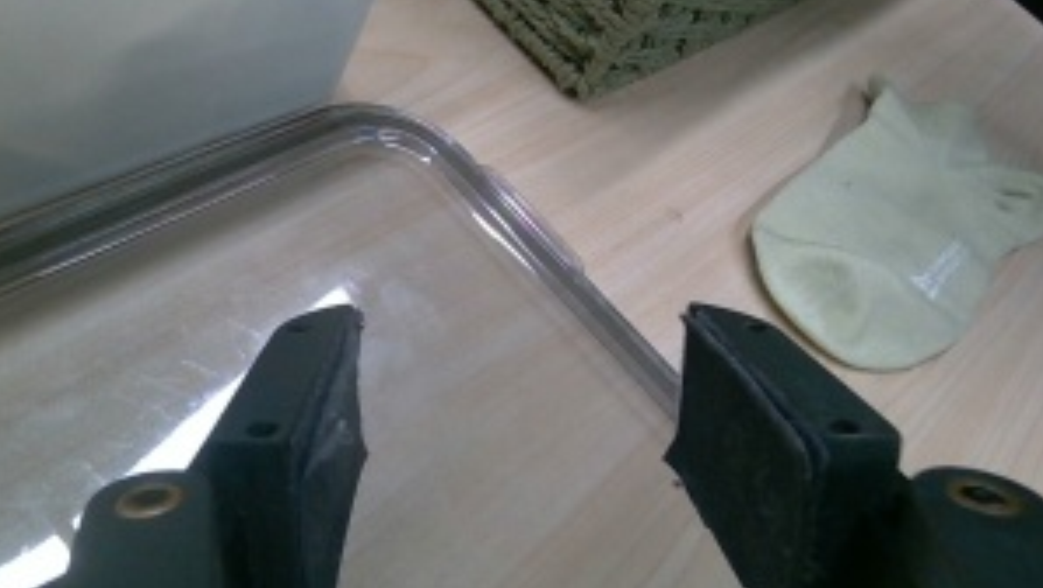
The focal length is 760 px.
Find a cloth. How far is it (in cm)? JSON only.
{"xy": [887, 229], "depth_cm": 28.2}
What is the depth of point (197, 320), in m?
0.166
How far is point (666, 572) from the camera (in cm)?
17.5
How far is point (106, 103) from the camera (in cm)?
14.9
